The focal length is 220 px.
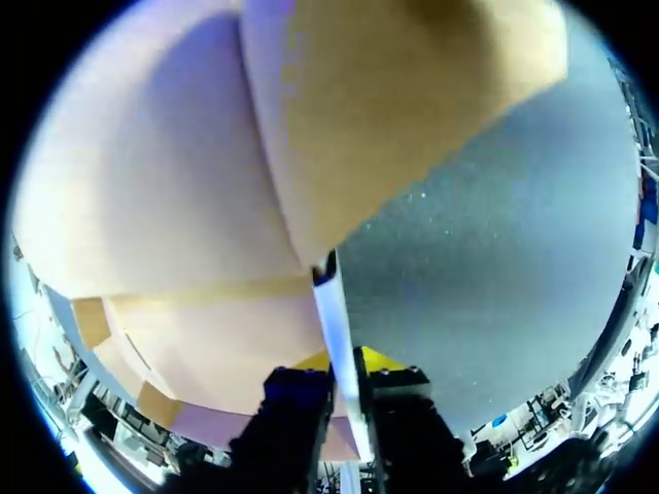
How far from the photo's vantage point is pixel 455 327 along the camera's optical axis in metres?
0.102

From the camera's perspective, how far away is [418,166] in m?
0.075

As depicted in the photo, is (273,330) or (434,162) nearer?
(434,162)

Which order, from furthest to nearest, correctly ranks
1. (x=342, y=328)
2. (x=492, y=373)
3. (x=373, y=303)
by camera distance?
(x=492, y=373)
(x=373, y=303)
(x=342, y=328)

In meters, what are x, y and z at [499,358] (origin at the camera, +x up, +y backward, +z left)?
(-0.071, -0.119, -0.116)

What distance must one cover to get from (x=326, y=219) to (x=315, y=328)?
2.24 inches

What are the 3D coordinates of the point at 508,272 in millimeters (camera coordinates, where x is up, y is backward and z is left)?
(-4, -90, -86)

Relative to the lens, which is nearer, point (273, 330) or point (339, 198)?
point (339, 198)

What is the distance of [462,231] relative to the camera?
0.267 ft

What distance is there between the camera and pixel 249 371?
0.380 feet

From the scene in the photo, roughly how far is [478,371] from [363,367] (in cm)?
10.7

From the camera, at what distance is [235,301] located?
0.101 meters

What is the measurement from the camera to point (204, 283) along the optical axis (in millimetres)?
96

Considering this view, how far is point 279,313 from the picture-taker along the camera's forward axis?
10.3cm

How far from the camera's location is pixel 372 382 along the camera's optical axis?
0.066m

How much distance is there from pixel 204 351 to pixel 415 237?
14.0 cm

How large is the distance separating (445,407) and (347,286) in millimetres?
148
